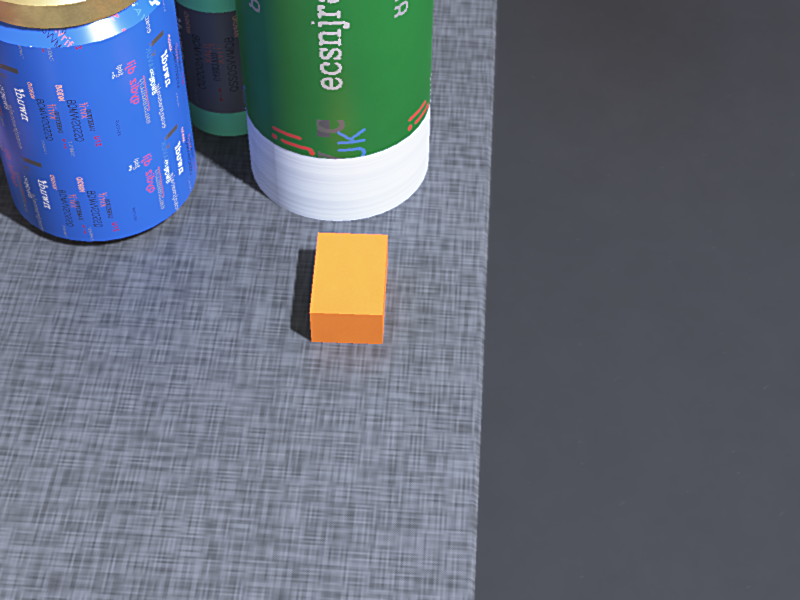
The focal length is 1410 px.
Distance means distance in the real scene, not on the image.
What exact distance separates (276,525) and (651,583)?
814 mm

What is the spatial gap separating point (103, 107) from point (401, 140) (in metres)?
0.14

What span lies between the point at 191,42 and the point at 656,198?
1046 mm

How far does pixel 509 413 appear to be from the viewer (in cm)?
143.3

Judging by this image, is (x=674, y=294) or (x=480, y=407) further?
(x=674, y=294)

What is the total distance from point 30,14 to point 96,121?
2.26 inches

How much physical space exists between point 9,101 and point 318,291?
154 millimetres

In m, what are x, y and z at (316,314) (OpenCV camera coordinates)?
(-0.036, 0.006, 0.609)

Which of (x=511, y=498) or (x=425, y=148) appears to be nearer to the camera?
(x=425, y=148)

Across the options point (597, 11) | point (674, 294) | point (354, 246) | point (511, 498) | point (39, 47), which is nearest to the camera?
point (39, 47)

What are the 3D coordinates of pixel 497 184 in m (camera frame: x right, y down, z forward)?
(0.114, -0.135, 1.654)

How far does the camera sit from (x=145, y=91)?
23.87 inches

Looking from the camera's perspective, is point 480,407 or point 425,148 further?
point 425,148

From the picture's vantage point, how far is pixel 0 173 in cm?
69.3

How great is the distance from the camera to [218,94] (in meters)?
0.69

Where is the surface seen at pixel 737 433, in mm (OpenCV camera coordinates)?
(339, 134, 1418)

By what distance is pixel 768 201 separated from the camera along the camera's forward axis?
1.64 m

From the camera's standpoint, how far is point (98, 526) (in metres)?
0.56

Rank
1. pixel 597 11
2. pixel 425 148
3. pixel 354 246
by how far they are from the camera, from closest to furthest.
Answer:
pixel 354 246 → pixel 425 148 → pixel 597 11

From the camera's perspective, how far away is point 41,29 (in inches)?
22.42

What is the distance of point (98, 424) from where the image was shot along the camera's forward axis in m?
0.59

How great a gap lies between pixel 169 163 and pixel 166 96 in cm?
3.6

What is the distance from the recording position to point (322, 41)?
0.59m
